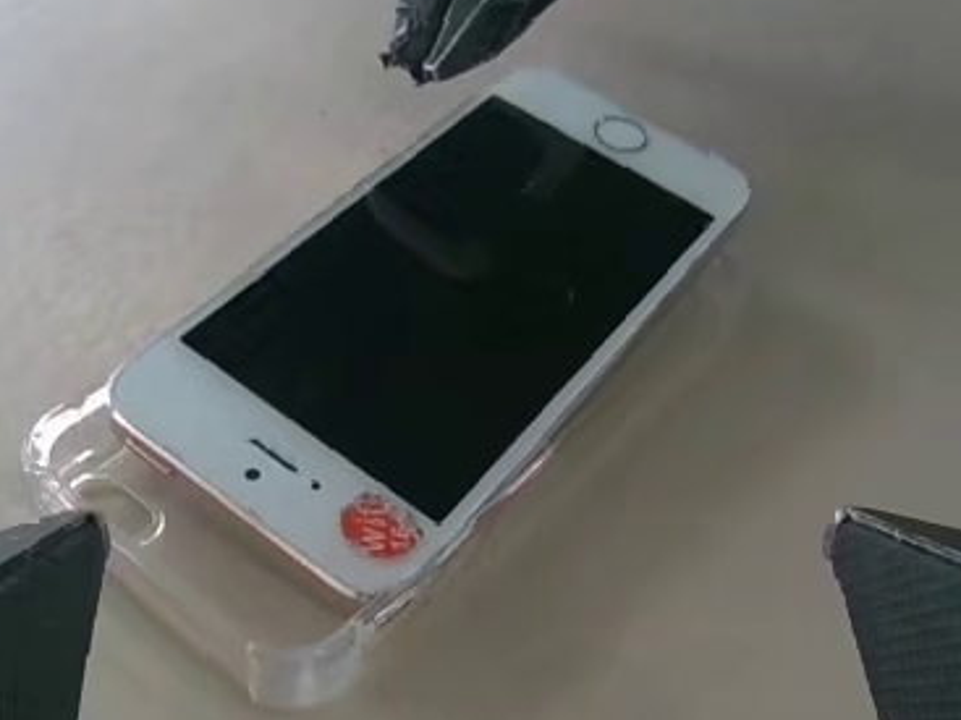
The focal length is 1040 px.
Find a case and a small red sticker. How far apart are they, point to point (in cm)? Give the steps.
Case: at (297, 645), depth ≈ 13.8 cm
Small red sticker: at (378, 527), depth ≈ 14.4 cm
Offset across the image ≈ 1.9 cm
Depth offset = 14.4 - 13.8 = 0.6 cm
Straight-line distance = √(offset across the image² + depth offset²) = √(1.9² + 0.6²) = 2.0 cm
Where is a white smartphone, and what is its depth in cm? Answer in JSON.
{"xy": [378, 378], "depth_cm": 15.9}
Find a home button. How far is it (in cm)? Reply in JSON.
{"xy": [621, 134], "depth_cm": 19.6}
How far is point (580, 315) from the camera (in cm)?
17.2
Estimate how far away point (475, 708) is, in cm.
13.4
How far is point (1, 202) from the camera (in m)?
0.197
